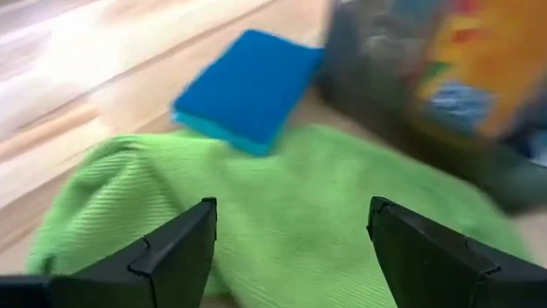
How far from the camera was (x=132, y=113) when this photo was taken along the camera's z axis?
205mm

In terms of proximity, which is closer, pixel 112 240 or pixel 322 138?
pixel 112 240

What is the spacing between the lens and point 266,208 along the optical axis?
0.157 metres

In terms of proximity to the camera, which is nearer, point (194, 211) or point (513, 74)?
point (194, 211)

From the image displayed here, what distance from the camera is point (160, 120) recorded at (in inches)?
8.07

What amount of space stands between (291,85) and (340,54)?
0.037m

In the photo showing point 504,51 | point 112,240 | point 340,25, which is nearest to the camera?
point 112,240

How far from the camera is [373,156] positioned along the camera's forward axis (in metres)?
0.191

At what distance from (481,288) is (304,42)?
234 millimetres

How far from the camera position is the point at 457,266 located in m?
0.065

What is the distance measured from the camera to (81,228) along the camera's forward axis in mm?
118

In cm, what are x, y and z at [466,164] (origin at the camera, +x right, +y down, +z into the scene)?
(12.1, 0.7, 19.3)

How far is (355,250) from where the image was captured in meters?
0.167

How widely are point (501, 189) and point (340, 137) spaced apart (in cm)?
9.8

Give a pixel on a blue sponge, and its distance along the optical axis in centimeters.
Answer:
(248,88), 19.7 centimeters

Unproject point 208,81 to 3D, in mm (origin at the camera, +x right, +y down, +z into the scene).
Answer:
(-41, -46, 192)

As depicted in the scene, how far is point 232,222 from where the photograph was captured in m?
0.143

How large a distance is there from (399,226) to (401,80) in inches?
4.85
